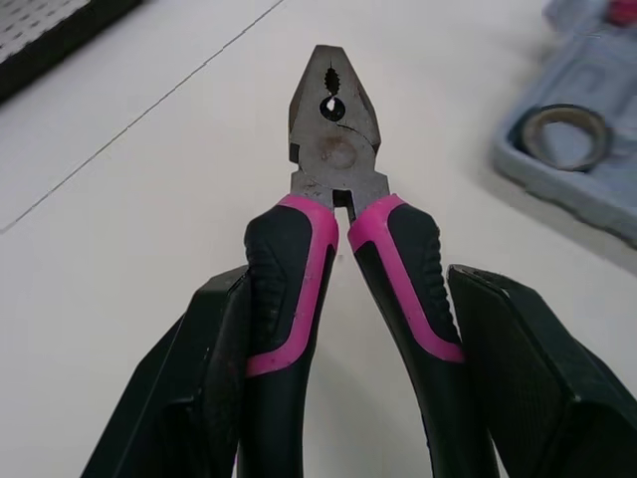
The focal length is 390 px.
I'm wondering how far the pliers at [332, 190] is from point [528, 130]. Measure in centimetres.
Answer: 14.1 centimeters
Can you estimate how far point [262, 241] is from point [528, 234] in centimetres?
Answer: 14.6 centimeters
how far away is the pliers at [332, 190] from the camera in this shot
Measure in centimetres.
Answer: 10.8 centimeters
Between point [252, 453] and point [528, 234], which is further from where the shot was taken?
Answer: point [528, 234]
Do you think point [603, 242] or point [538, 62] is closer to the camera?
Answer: point [603, 242]
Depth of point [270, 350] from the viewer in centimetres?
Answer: 7.9 centimeters
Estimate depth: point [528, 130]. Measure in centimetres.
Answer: 19.7 centimeters
